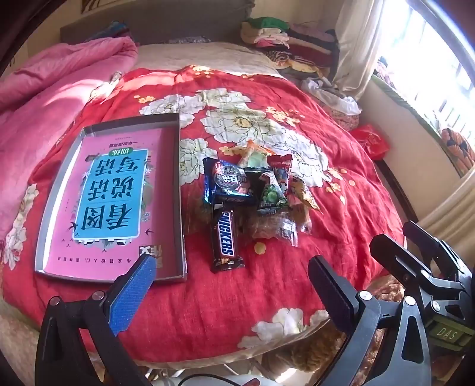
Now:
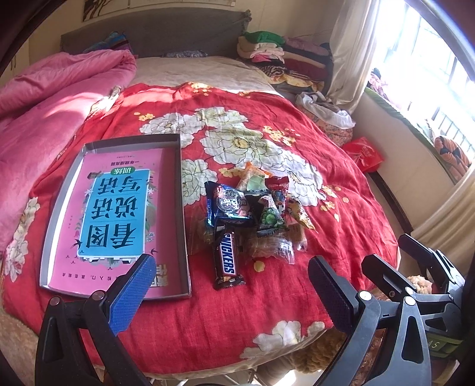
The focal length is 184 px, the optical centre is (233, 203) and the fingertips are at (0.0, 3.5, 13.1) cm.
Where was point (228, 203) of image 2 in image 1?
[227, 180]
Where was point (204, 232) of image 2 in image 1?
[202, 211]
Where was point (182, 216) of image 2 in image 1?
[178, 194]
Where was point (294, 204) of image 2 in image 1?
[298, 183]
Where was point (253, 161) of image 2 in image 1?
[255, 140]
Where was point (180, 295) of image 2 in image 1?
[174, 278]
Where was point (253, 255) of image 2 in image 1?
[254, 236]
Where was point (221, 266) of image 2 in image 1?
[218, 247]
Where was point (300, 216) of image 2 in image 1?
[304, 194]
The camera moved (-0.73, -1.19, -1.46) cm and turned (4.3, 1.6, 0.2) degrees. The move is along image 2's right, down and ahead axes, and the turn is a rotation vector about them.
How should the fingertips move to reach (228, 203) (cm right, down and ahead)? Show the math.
Same point in image 1: (227, 180)
Lens distortion: small
Without the rotation = (227, 180) rotated by (-4.3, -1.6, -0.2) degrees = (222, 194)
Parallax in y = 194 - 203 = -9 px, too small to triangulate
Depth by eye ≈ 23.7 cm
Right of the camera = (x - centre x) * depth / focal length = (228 - 233) * 23.7 / 184 = -0.6 cm
Down from the camera = (y - centre y) * depth / focal length = (203 - 203) * 23.7 / 184 = 0.0 cm
From the fingertips = (right, down, depth) - fingertips = (-0.6, 0.0, 23.7) - (0.0, 3.5, 13.1) = (-0.6, -3.5, 10.6) cm
Between the fingers? no
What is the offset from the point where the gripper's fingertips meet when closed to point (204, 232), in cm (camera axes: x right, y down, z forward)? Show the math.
Same point in image 1: (202, 211)
Lens distortion: small
Without the rotation = (202, 211) rotated by (-4.3, -1.6, -0.2) degrees = (197, 225)
Parallax in x = 197 - 204 = -7 px, too small to triangulate
Depth by eye ≈ 23.7 cm
Right of the camera = (x - centre x) * depth / focal length = (204 - 233) * 23.7 / 184 = -3.7 cm
Down from the camera = (y - centre y) * depth / focal length = (232 - 203) * 23.7 / 184 = 3.7 cm
From the fingertips = (right, down, depth) - fingertips = (-3.7, 3.7, 23.7) - (0.0, 3.5, 13.1) = (-3.7, 0.2, 10.6) cm
Between the fingers? no
